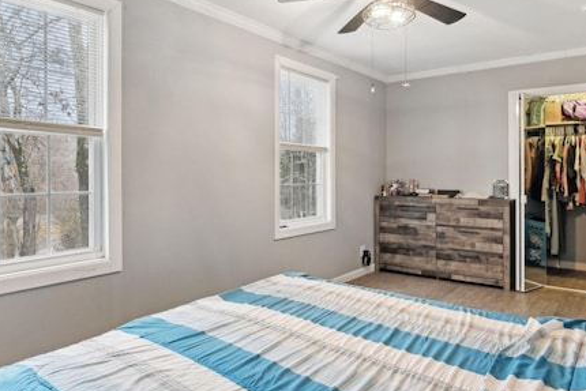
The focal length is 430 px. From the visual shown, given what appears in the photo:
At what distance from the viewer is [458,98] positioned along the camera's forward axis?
513 cm

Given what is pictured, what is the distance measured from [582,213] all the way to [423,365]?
17.5 feet

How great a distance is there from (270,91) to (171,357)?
8.85ft

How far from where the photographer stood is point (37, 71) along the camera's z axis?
2285 mm

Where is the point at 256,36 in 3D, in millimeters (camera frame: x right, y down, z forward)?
(-315, -1385, 3619)

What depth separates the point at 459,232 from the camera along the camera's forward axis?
4.86 metres

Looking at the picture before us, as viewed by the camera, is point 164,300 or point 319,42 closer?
point 164,300

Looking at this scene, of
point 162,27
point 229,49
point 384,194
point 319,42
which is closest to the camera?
point 162,27

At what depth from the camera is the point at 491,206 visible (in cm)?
469

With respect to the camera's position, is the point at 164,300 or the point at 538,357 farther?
the point at 164,300

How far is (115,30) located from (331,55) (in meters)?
2.49

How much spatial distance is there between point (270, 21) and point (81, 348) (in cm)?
284

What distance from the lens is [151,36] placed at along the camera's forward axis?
2796mm

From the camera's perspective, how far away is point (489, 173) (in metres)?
5.00

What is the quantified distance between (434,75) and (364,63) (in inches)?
38.1

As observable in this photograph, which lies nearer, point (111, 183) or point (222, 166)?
point (111, 183)

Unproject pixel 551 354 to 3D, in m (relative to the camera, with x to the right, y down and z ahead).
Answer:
(0.93, 0.57, 1.63)

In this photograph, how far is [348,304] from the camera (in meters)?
2.17

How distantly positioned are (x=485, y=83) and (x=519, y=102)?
0.45 metres

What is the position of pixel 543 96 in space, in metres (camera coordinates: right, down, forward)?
(2.70, -1.09, 4.67)

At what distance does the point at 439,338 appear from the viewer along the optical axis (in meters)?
1.77

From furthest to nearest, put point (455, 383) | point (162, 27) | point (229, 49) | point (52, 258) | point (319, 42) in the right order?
point (319, 42), point (229, 49), point (162, 27), point (52, 258), point (455, 383)

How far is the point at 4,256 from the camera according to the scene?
7.41 feet
